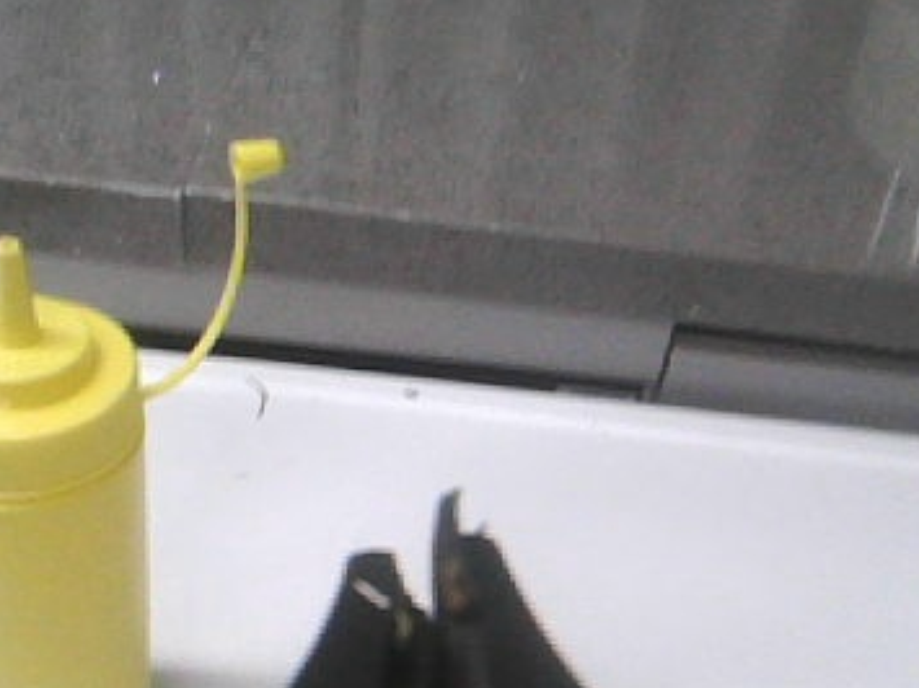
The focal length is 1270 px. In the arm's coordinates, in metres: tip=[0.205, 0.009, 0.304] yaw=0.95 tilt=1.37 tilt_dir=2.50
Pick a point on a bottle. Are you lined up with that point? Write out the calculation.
Bottle: pixel (24, 397)
Going straight down, the gripper lands: below the image
Offset right in the image ≈ -0.091 m
Offset up in the image ≈ 0.174 m
Image right, in the arm's axes = (cos(yaw), sin(yaw)) = (cos(0.95), sin(0.95)) = (0.582, 0.813)
Image up, in the arm's axes = (-sin(yaw), cos(yaw)) = (-0.813, 0.582)
Move = offset right × image right + offset up × image up = -0.091 × (0.582, 0.813) + 0.174 × (-0.813, 0.582) = (-0.194, 0.027) m
Target = tip + move = (0.205, 0.009) + (-0.194, 0.027) = (0.011, 0.036) m
Distance to move = √((-0.194)² + 0.027²) = 0.196 m
Lined up (within 0.02 m)? 0.196 ≥ 0.02, so no
